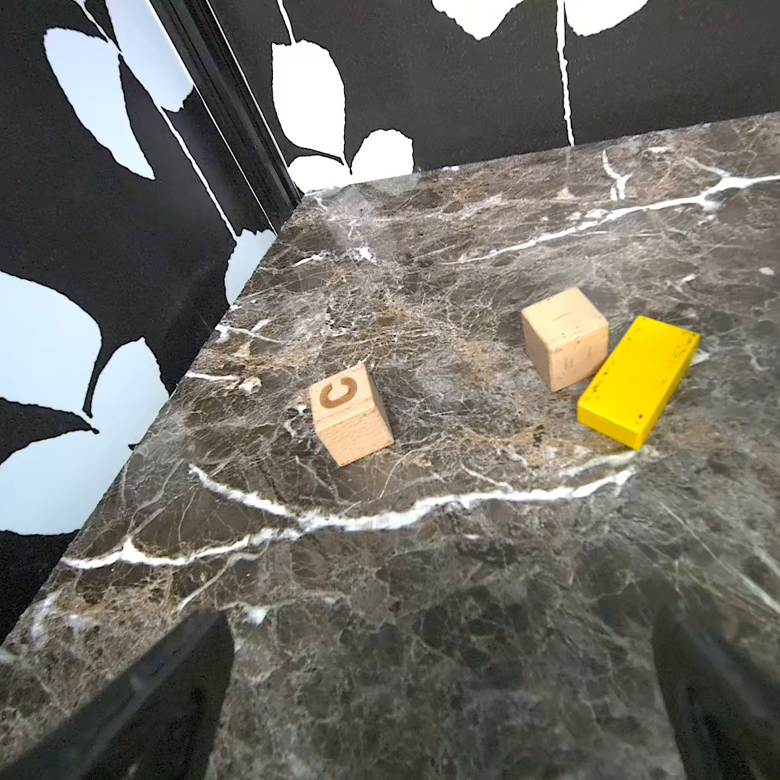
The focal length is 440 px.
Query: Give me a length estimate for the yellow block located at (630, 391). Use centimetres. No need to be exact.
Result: 6 centimetres
